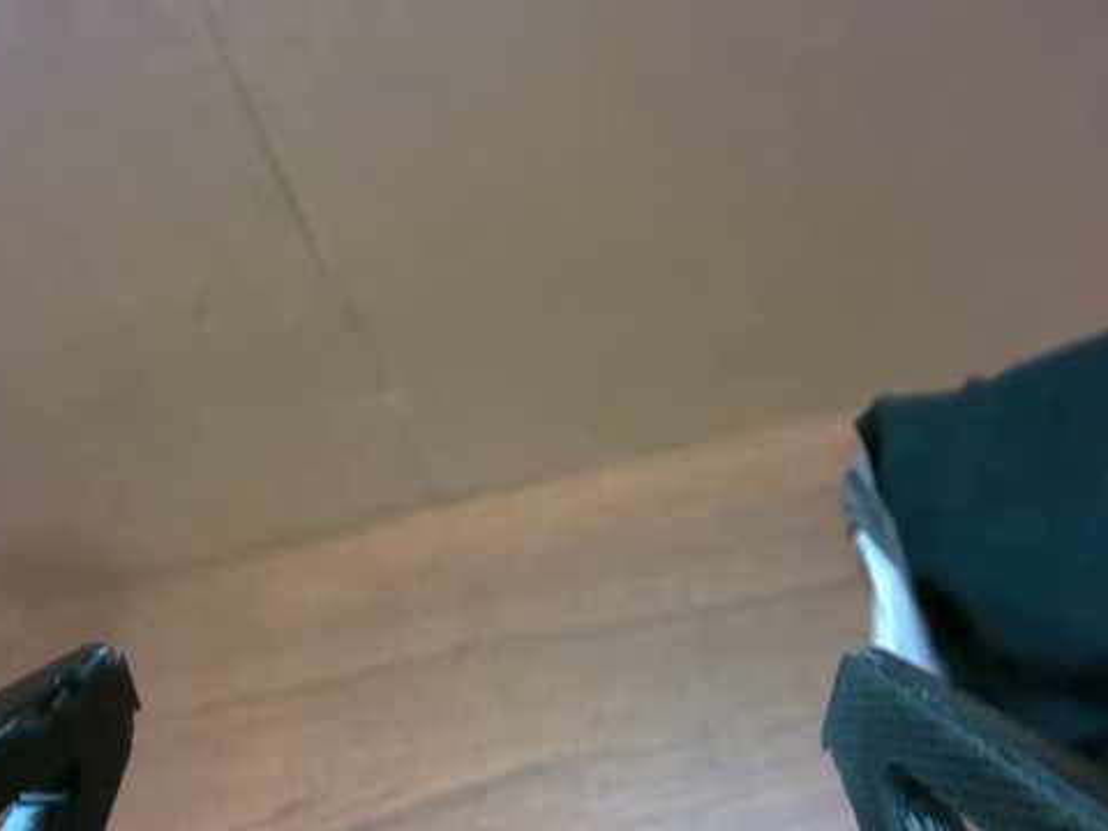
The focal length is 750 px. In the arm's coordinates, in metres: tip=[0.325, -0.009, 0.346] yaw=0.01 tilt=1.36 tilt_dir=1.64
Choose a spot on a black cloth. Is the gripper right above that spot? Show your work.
Black cloth: at (1049, 469)
Spot straight below the gripper: below the picture
Error right in the picture: about 0.193 m
Error up in the picture: about 0.181 m
Picture right, in the arm's axes = (cos(yaw), sin(yaw)) = (cos(0.01), sin(0.01)) = (1.000, 0.010)
Picture up, in the arm's axes = (-sin(yaw), cos(yaw)) = (-0.010, 1.000)
Move = error right * picture right + error up * picture up = 0.193 * (1.000, 0.010) + 0.181 * (-0.010, 1.000) = (0.191, 0.183) m
New position = tip + move = (0.325, -0.009) + (0.191, 0.183) = (0.516, 0.174) m
Length of the move = sqrt(0.191^2 + 0.183^2) = 0.265 m
Lined up (within 0.02 m)? 0.265 >= 0.02, so no
